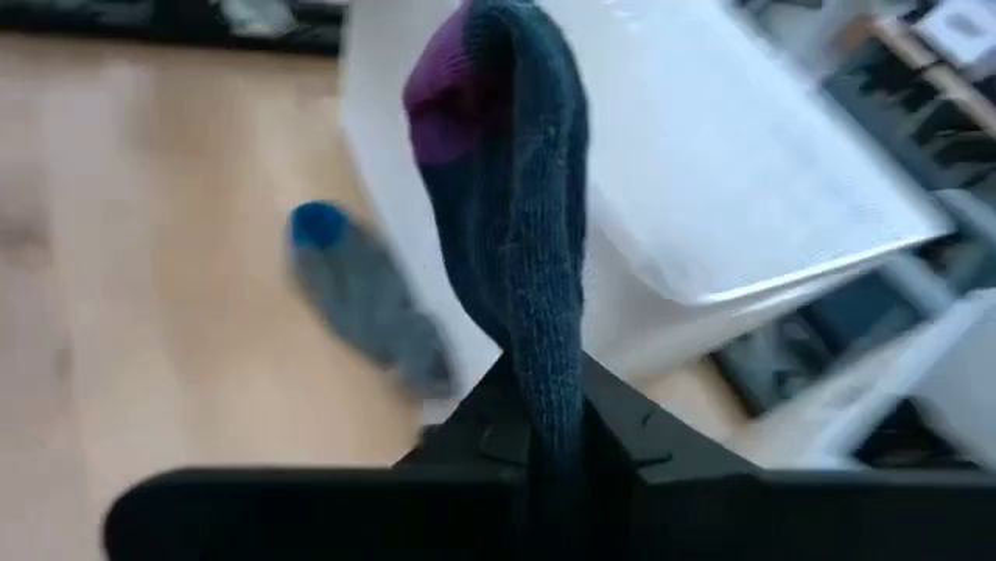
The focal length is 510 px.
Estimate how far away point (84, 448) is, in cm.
26.2
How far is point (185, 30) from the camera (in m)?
0.44
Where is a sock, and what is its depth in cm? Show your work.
Position in the image: (350, 281)
Edges: (297, 207), (440, 398)
Size in pixels = sqrt((440 - 297)^2 + (398 - 207)^2) = 239 px
Real size: about 17.0 cm
Distance = focal length * real size / size in pixels = 510 * 17.0 / 239 = 36.3 cm
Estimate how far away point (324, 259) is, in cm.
36.2
